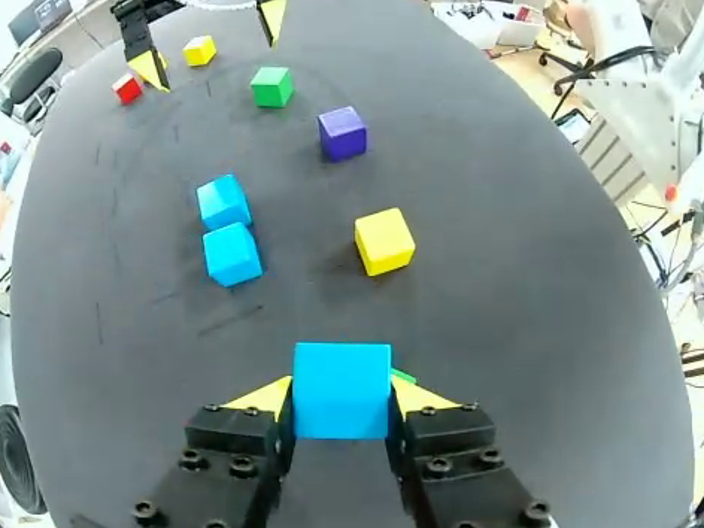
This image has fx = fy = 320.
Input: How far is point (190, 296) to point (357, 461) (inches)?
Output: Just about 6.6 inches.
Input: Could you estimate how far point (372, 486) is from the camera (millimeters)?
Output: Roughly 167 millimeters from the viewpoint.
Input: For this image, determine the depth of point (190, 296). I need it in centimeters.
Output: About 21.4 centimeters from the camera.
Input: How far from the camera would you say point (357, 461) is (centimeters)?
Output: 17.3 centimeters or so.
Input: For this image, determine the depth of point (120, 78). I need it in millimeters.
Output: About 338 millimeters from the camera.
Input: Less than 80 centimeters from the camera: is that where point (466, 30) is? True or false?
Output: false
